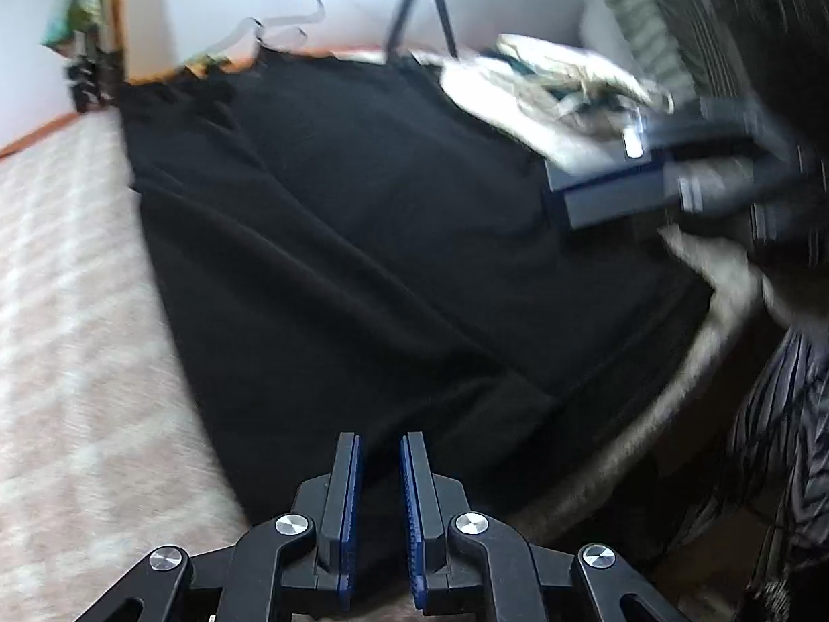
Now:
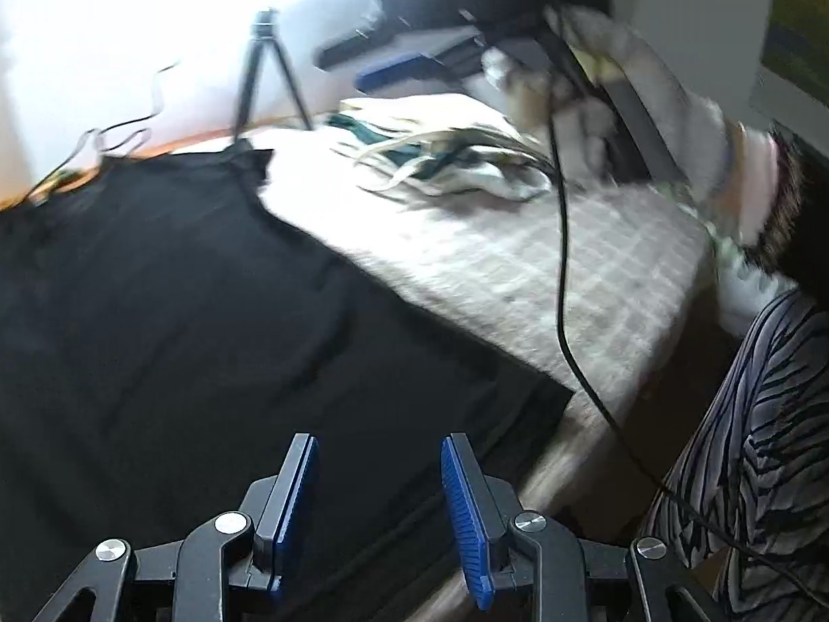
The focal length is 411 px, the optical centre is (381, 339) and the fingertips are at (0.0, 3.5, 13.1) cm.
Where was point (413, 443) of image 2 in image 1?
[603, 303]
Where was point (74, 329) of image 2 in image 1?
[286, 166]
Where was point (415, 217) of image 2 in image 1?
[577, 146]
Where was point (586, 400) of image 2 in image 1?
[722, 300]
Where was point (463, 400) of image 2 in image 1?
[642, 276]
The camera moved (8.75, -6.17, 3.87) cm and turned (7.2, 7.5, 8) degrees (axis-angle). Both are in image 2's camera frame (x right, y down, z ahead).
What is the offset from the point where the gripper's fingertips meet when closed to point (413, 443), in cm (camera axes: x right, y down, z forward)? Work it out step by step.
In image 1: (603, 303)
Lens distortion: too large to triangulate
Estimated depth ≈ 17.6 cm
Right of the camera = (x - centre x) · depth / focal length = (413 - 381) · 17.6 / 411 = 1.4 cm
Down from the camera = (y - centre y) · depth / focal length = (443 - 339) · 17.6 / 411 = 4.5 cm
From the fingertips = (right, down, depth) - fingertips = (1.4, 4.5, 17.6) - (0.0, 3.5, 13.1) = (1.4, 1.0, 4.5) cm
Between the fingers? no
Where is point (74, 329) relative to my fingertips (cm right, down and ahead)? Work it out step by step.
In image 1: (286, 166)
Lens distortion: too large to triangulate
Estimated depth ≈ 20.3 cm
Right of the camera ≈ -19.2 cm
Down from the camera ≈ -0.7 cm
From the fingertips = (right, down, depth) - fingertips = (-19.2, -0.7, 20.3) - (0.0, 3.5, 13.1) = (-19.2, -4.2, 7.2) cm
Between the fingers? no
